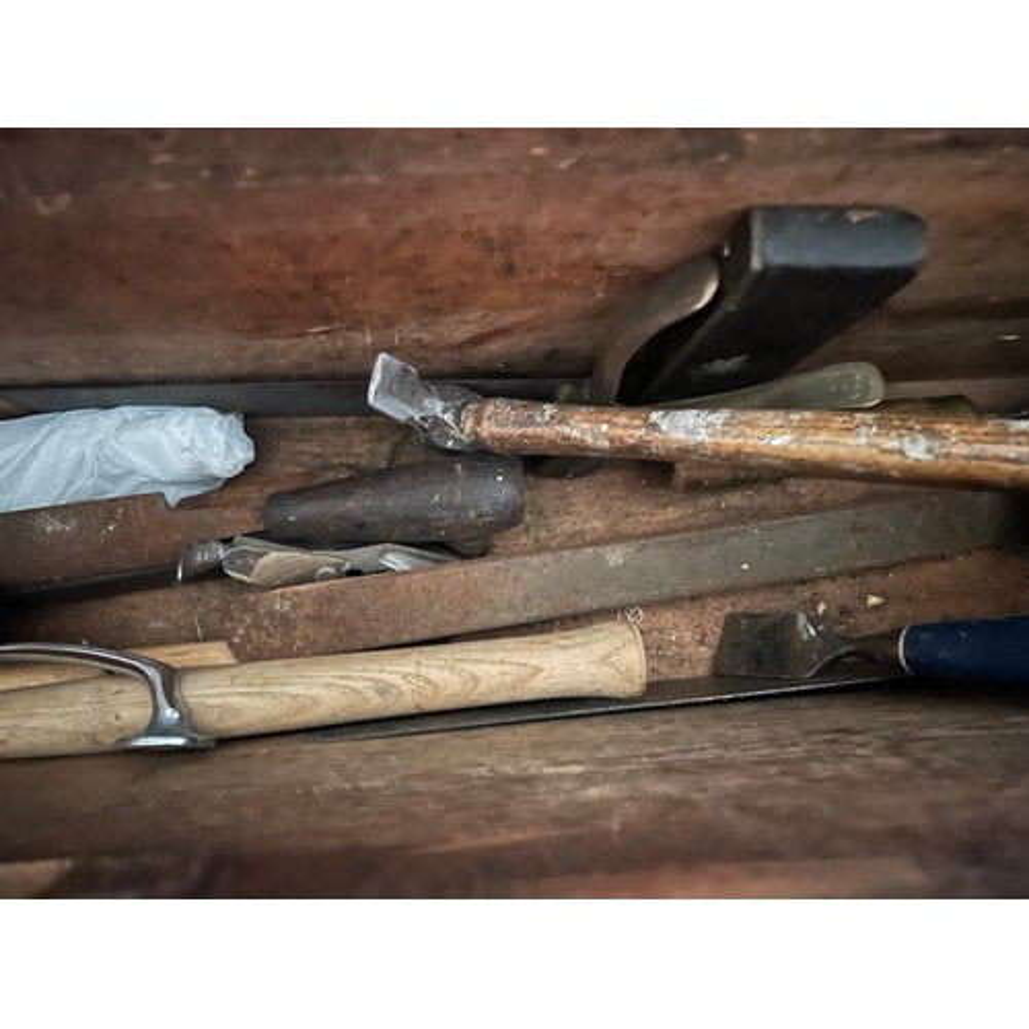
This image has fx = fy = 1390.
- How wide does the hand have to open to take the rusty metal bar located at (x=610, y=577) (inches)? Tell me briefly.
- I'd put it at 1.1 in.
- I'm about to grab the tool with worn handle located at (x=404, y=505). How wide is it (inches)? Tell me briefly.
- Around 1.4 in across.
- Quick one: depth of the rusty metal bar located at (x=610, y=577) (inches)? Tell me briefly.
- Depth: 25.6 in.
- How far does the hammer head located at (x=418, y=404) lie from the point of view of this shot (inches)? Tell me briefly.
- Close to 24.1 in.
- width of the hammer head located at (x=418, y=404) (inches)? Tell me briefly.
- About 0.8 in.
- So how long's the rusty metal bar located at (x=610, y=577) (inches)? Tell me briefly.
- 14.6 in end to end.
